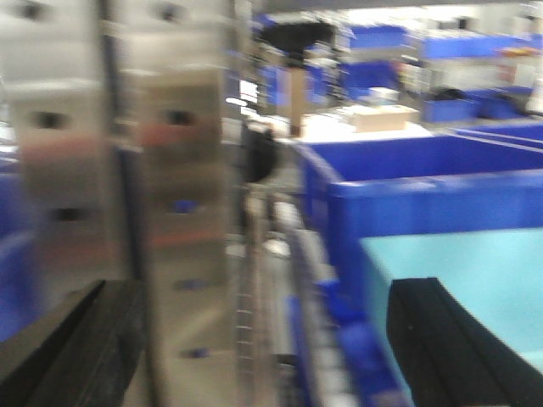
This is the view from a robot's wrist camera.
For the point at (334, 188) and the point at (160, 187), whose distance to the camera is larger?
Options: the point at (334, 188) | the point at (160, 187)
the point at (334, 188)
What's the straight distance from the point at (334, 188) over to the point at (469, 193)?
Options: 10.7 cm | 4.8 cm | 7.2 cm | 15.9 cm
15.9 cm
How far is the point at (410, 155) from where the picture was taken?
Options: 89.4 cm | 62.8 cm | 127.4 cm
89.4 cm
